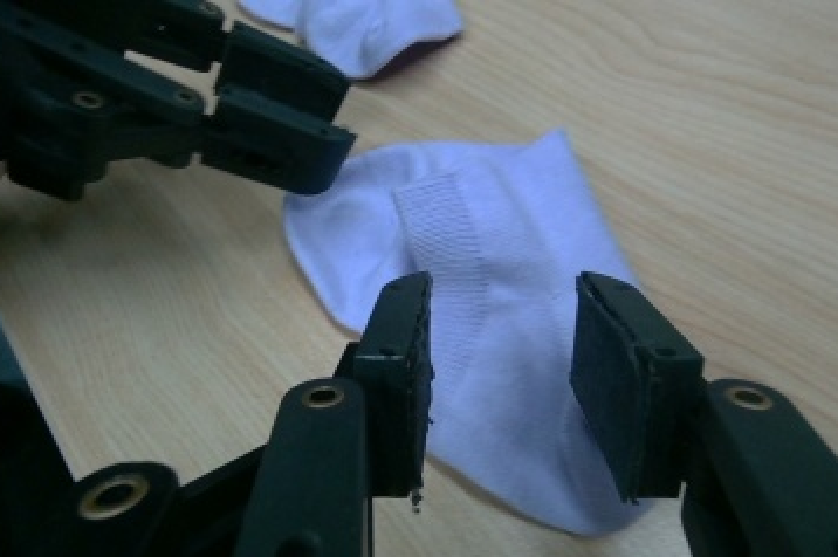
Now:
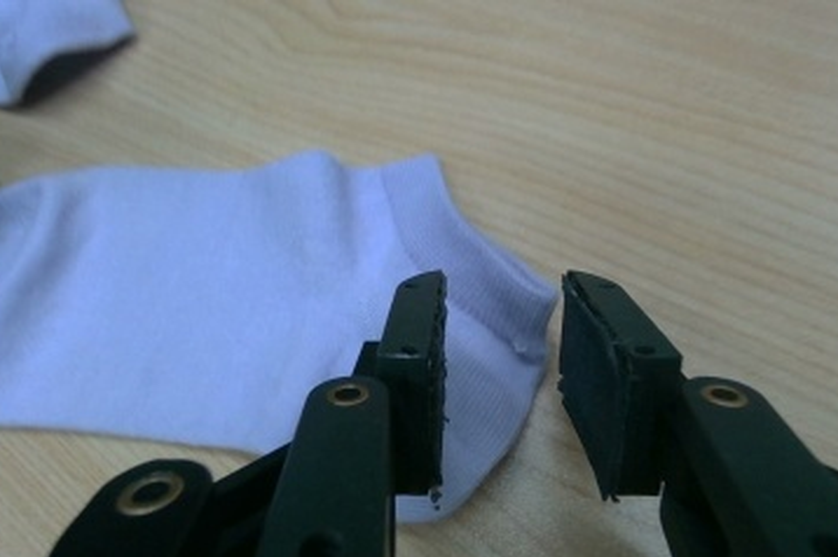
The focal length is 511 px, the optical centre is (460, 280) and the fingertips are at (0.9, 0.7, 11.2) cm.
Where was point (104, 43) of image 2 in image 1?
[442, 37]
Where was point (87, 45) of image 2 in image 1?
[433, 38]
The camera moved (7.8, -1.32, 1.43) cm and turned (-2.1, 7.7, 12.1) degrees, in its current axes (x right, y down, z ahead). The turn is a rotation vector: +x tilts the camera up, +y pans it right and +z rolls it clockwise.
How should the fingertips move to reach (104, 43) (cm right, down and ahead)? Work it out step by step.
In image 1: (442, 37)
Lens distortion: small
Without the rotation = (442, 37) rotated by (2.1, -7.7, -12.1) degrees = (317, 25)
Disparity in x = 317 - 104 = 213 px
Pixels from centre = 317 - 460 = -143 px
Depth = (focal length · move right - pixels from centre · move ahead) / disparity = (511 · 7.8 - (-143) · 1.43) / 213 = (3985.8 - (-204.49)) / 213 = 4190.29 / 213 = 19.7 cm
Right of the camera ≈ -13.9 cm
Down from the camera ≈ -9.3 cm
From the fingertips = (right, down, depth) - fingertips = (-13.9, -9.3, 19.7) - (0.9, 0.7, 11.2) = (-14.8, -10.0, 8.5) cm
Between the fingers? no
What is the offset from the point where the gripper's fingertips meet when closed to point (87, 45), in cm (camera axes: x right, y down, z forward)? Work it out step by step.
In image 1: (433, 38)
Lens distortion: small
Without the rotation = (433, 38) rotated by (2.1, -7.7, -12.1) degrees = (308, 28)
Disparity in x = 308 - 87 = 221 px
Pixels from centre = 308 - 460 = -152 px
Depth = (focal length · move right - pixels from centre · move ahead) / disparity = (511 · 7.8 - (-152) · 1.43) / 221 = (3985.8 - (-217.36)) / 221 = 4203.16 / 221 = 19.0 cm
Right of the camera = (x - centre x) · depth / focal length = (87 - 460) · 19.0 / 511 = -13.9 cm
Down from the camera = (y - centre y) · depth / focal length = (45 - 280) · 19.0 / 511 = -8.7 cm
From the fingertips = (right, down, depth) - fingertips = (-13.9, -8.7, 19.0) - (0.9, 0.7, 11.2) = (-14.8, -9.4, 7.8) cm
Between the fingers? no
